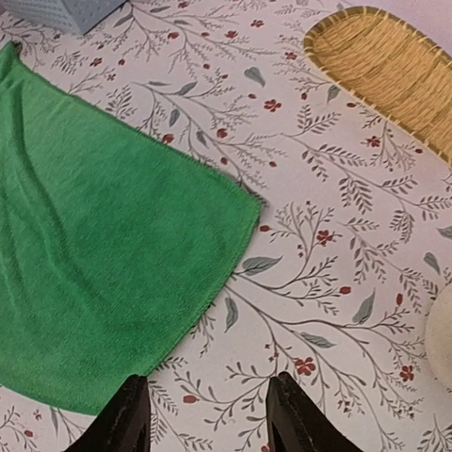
need to line the fingers up with the green towel at (x=72, y=245), which way, left or right?
Answer:
left
Tell me how much farther the gripper must advance to line up with the green towel at (x=72, y=245). In metres, please. No need to be exact.
Answer:
0.18
